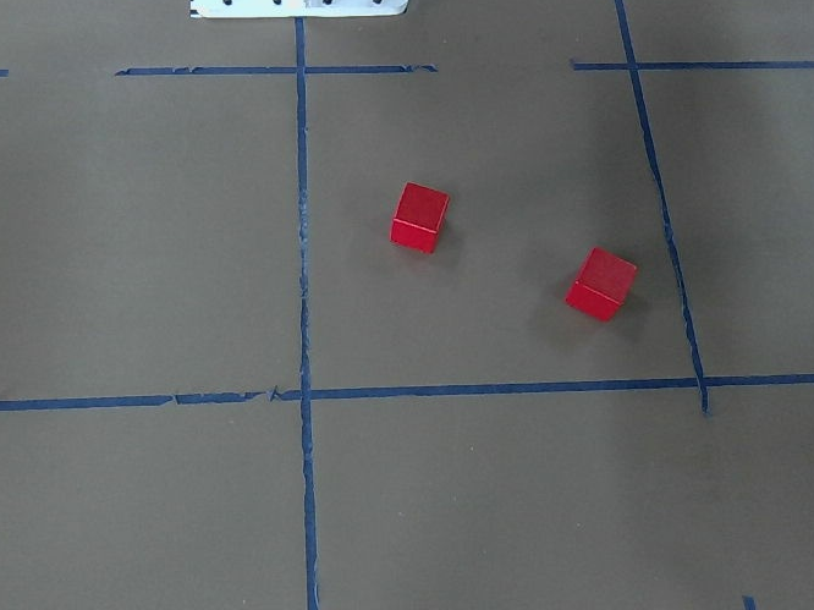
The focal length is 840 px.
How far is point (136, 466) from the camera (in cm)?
80.0
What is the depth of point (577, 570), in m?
0.779
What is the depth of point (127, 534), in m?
0.777
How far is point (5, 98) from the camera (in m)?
0.964
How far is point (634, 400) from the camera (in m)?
0.847
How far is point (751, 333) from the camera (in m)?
0.882
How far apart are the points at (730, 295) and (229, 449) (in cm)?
54.8
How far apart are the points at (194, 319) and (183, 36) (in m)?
0.372
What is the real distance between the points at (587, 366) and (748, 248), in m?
0.239
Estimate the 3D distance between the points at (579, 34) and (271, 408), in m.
0.599
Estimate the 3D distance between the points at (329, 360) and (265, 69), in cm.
37.3
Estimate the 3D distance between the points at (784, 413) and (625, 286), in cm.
20.2
